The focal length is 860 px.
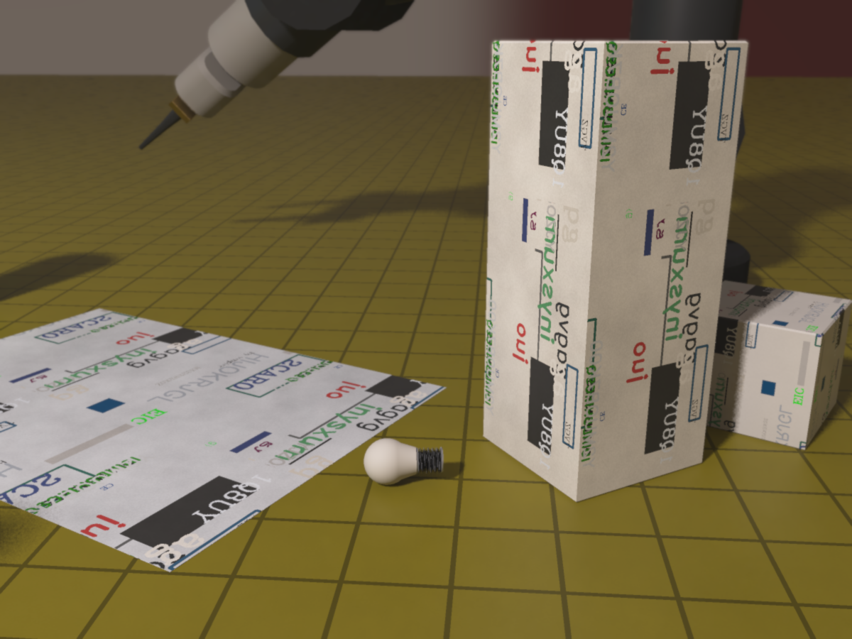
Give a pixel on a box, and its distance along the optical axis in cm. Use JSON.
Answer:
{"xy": [606, 253], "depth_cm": 34.1}

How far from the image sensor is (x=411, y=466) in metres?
0.380

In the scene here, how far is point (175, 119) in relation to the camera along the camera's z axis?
0.744 metres

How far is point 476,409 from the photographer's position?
466mm

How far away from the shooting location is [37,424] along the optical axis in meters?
0.447

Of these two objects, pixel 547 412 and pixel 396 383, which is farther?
pixel 396 383

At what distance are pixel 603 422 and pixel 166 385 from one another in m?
0.261

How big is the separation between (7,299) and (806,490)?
1.878 feet

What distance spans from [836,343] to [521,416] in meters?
0.171

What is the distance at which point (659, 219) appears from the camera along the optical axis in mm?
350

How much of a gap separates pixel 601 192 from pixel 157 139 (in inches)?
61.09

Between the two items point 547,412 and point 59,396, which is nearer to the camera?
point 547,412

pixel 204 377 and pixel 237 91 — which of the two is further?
pixel 237 91

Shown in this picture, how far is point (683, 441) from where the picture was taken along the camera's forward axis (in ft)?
1.295

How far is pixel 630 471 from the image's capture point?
1.255 ft

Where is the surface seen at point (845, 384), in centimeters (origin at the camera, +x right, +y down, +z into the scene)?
(24.4, 3.8, 49.9)

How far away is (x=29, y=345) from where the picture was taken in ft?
1.845

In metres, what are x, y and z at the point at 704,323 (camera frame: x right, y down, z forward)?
(0.123, 0.002, 0.380)
